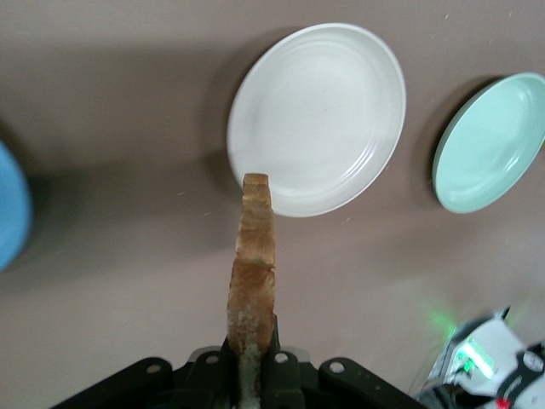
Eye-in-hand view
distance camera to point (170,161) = 0.320 m.
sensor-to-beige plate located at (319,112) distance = 0.342 m.
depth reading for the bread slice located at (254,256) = 0.138 m.
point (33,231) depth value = 0.303 m.
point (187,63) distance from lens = 0.282 m.
